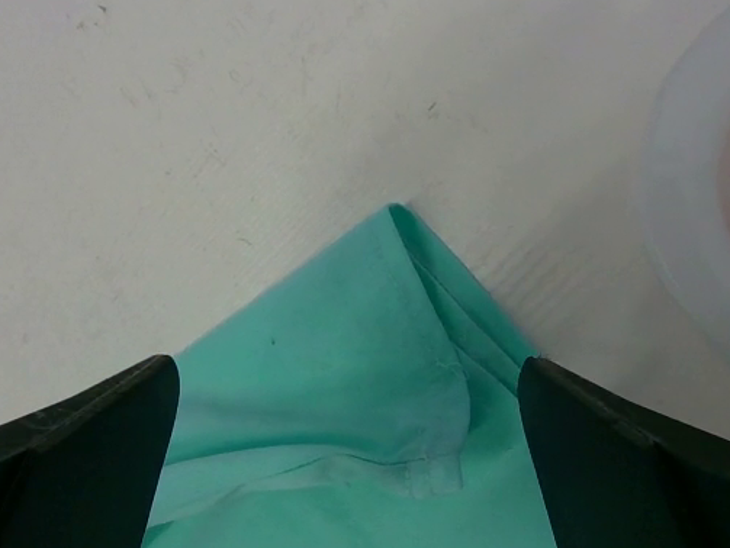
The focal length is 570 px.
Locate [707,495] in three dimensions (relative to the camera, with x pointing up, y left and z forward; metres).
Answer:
(-0.027, -0.041, 0.069)

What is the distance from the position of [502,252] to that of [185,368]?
15.0cm

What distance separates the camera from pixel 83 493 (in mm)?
97

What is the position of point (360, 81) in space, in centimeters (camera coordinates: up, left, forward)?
(7.9, 0.2, 23.7)

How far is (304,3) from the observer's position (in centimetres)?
24.9

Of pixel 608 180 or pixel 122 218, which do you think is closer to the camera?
pixel 608 180

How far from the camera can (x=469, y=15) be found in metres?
0.222

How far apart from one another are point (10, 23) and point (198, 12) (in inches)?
5.16

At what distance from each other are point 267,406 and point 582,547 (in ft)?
0.516

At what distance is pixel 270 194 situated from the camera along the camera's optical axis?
24.9 cm

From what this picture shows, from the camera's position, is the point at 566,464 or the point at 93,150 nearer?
the point at 566,464

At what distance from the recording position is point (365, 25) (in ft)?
0.780

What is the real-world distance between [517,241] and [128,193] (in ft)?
0.614

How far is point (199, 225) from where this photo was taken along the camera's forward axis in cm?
26.2

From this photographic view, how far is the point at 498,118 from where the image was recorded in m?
0.216

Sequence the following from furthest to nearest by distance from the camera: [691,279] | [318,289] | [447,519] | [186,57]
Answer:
1. [186,57]
2. [318,289]
3. [447,519]
4. [691,279]

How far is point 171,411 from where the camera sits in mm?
145

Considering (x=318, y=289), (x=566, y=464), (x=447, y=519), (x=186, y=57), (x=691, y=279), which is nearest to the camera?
(x=566, y=464)

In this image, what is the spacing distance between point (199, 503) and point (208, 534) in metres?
0.017

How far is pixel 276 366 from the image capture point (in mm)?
242

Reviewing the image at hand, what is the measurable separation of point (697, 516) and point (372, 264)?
0.166m

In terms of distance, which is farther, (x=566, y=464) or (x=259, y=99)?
(x=259, y=99)

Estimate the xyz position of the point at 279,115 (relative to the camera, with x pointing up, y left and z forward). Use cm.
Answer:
(6.9, 3.7, 25.0)
